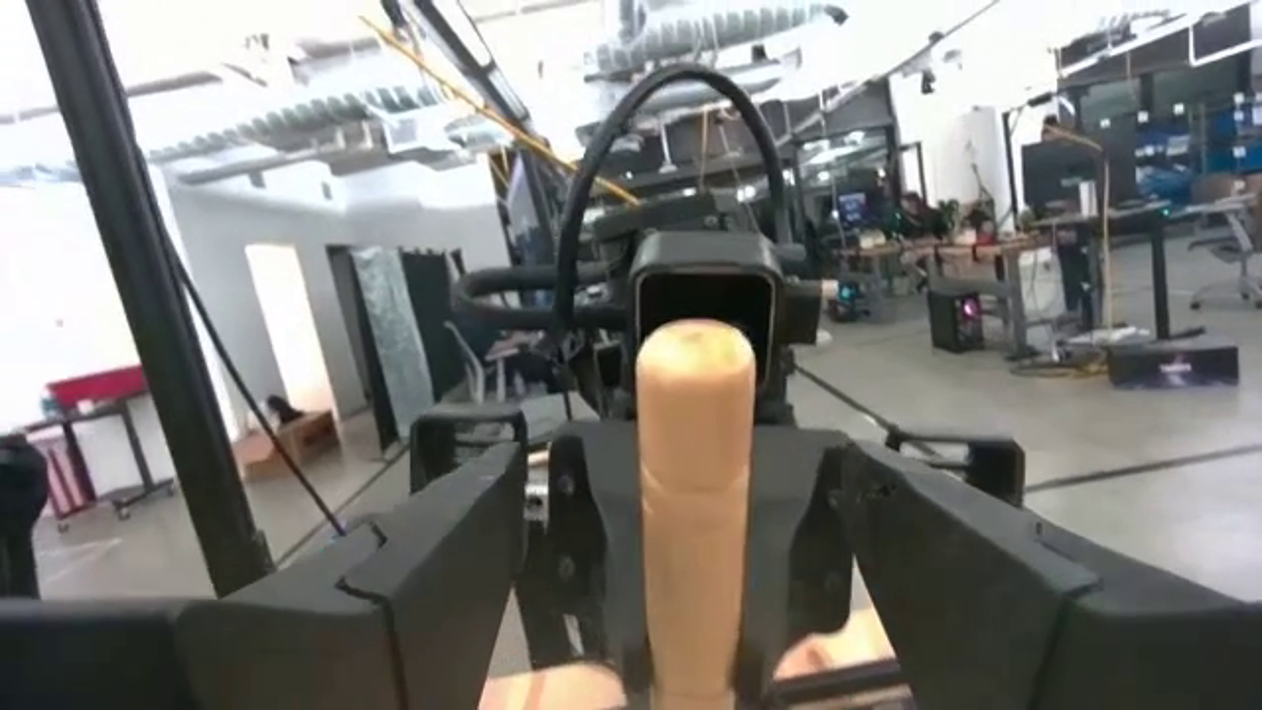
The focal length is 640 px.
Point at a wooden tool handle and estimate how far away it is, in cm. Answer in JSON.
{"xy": [695, 365], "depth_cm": 8.8}
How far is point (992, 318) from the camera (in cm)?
520.8
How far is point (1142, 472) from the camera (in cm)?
273.5
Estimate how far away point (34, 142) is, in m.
4.228
